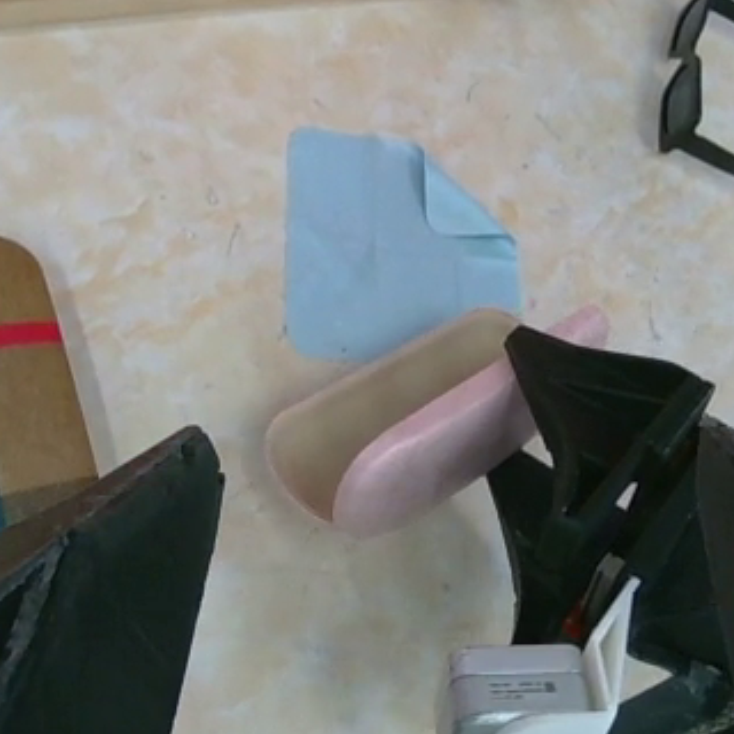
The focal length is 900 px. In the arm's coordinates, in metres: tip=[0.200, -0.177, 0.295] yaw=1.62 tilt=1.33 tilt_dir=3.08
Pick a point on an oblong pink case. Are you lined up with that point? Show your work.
Oblong pink case: at (404, 432)
Spot straight below the gripper: (202, 638)
Gap right in the picture ≈ 0.048 m
Gap up in the picture ≈ 0.064 m
Picture right, in the arm's axes = (cos(yaw), sin(yaw)) = (cos(1.62), sin(1.62)) = (-0.049, 0.999)
Picture up, in the arm's axes = (-sin(yaw), cos(yaw)) = (-0.999, -0.049)
Move = gap right * picture right + gap up * picture up = 0.048 * (-0.049, 0.999) + 0.064 * (-0.999, -0.049) = (-0.066, 0.045) m
Target = tip + move = (0.200, -0.177) + (-0.066, 0.045) = (0.134, -0.132) m
Length of the move = sqrt((-0.066)^2 + 0.045^2) = 0.080 m
Lined up (within 0.02 m)? 0.080 >= 0.02, so no
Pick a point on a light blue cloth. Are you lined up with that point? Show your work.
Light blue cloth: at (393, 253)
Spot straight below the gripper: (202, 638)
Gap right in the picture ≈ 0.077 m
Gap up in the picture ≈ 0.206 m
Picture right, in the arm's axes = (cos(yaw), sin(yaw)) = (cos(1.62), sin(1.62)) = (-0.049, 0.999)
Picture up, in the arm's axes = (-sin(yaw), cos(yaw)) = (-0.999, -0.049)
Move = gap right * picture right + gap up * picture up = 0.077 * (-0.049, 0.999) + 0.206 * (-0.999, -0.049) = (-0.210, 0.067) m
Target = tip + move = (0.200, -0.177) + (-0.210, 0.067) = (-0.010, -0.110) m
Length of the move = sqrt((-0.210)^2 + 0.067^2) = 0.220 m
Lined up (within 0.02 m)? 0.220 >= 0.02, so no
